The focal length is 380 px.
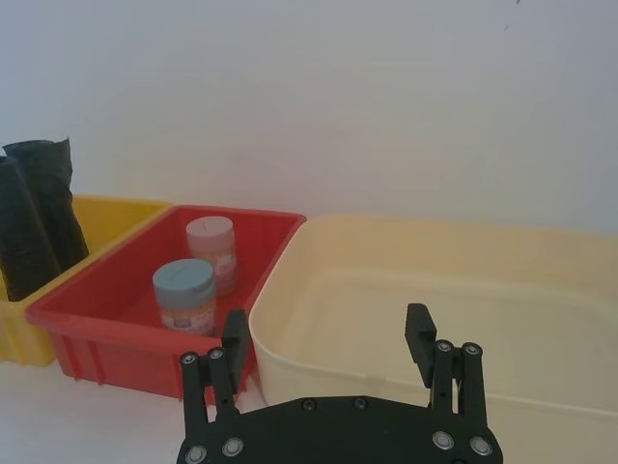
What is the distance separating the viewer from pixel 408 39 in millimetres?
402

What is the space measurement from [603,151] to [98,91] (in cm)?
62.6

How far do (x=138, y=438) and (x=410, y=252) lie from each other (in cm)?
32.0

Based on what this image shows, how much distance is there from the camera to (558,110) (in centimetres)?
39.5

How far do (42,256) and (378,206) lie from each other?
14.75 inches

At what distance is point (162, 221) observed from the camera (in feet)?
1.474

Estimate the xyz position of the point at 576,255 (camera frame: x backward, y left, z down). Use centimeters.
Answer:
(-40.2, -28.5, 2.5)

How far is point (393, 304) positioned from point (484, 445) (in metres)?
0.315

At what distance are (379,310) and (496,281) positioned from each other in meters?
0.145

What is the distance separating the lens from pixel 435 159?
0.453 m

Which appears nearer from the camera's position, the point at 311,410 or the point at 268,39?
the point at 311,410

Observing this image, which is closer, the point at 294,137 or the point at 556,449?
the point at 556,449

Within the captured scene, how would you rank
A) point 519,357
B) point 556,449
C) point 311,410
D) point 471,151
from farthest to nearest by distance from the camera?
point 471,151
point 519,357
point 556,449
point 311,410

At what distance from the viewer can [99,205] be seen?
514mm

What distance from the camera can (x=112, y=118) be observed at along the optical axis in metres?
0.532

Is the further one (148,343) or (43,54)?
(43,54)

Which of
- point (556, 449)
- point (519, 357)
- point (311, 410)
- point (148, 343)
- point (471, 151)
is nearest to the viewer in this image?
point (311, 410)

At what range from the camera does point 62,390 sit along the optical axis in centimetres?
31.1

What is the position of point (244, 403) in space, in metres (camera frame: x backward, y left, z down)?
(-0.300, 0.053, 0.136)

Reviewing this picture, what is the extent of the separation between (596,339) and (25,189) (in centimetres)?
55.5

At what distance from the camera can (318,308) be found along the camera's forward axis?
402mm

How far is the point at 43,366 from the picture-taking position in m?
0.330

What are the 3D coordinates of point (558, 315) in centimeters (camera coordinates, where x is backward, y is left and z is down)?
(-39.0, -25.7, 8.7)
